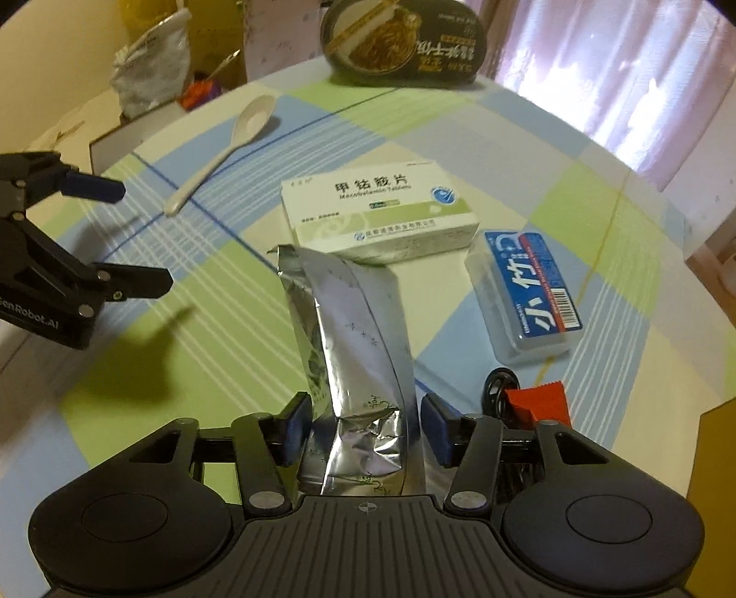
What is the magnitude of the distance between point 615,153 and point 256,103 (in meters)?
1.274

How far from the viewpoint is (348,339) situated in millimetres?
115

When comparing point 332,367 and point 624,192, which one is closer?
point 332,367

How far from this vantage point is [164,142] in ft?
0.902

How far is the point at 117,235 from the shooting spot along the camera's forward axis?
0.712ft

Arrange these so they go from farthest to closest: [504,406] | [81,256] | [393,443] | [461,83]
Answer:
[461,83] > [81,256] > [504,406] > [393,443]

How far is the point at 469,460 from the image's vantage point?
7.1cm

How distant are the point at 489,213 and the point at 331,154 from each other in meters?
0.143

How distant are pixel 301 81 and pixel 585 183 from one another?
0.355m

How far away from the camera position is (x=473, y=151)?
0.992 ft

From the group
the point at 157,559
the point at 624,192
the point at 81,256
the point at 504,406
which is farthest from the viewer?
the point at 624,192

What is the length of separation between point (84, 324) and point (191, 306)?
9.0cm

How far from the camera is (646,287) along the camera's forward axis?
247 mm

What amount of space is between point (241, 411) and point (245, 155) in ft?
0.720

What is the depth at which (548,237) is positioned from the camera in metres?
0.256

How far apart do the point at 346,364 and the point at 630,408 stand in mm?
218

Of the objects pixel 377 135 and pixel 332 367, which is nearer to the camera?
pixel 332 367

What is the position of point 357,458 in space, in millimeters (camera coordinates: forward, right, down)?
(100, -3, 43)

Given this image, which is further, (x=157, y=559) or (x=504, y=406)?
(x=504, y=406)

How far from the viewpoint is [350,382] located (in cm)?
10.6

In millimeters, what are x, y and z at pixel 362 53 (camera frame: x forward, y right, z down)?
(310, -4, -303)

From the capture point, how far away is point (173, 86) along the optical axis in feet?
2.338

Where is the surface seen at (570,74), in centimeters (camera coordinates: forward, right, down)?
(83.7, 72.9, -87.0)
